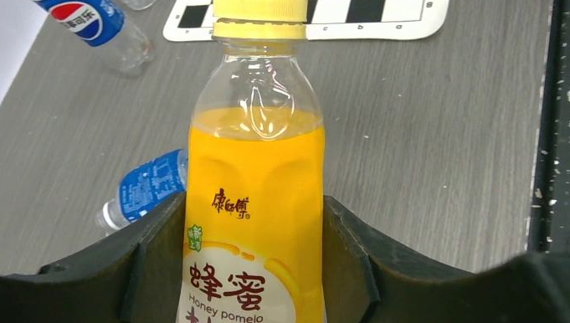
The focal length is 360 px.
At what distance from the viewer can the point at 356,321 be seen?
8.8 cm

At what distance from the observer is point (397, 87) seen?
34.4cm

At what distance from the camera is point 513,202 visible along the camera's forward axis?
0.283 metres

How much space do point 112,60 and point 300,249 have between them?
16.11 inches

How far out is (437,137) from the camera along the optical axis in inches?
12.48

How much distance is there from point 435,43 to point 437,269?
32.4 centimetres

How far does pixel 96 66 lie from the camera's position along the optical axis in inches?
19.53

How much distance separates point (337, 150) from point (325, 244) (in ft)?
0.734

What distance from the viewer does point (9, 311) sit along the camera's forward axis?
0.043 meters

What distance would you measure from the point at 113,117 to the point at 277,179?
0.406m

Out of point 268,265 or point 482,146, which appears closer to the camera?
point 268,265

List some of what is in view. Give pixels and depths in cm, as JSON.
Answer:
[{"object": "honey pomelo bottle", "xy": [254, 148], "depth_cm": 10.9}]

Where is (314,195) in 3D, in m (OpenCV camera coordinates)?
(0.009, 0.011, 0.122)

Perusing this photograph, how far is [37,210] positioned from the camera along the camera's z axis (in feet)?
1.428

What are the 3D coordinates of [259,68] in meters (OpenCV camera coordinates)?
(-0.008, -0.029, 0.110)

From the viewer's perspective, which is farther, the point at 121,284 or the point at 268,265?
the point at 268,265

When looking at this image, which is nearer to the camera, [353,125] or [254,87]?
[254,87]

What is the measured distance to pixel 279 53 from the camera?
0.361 ft
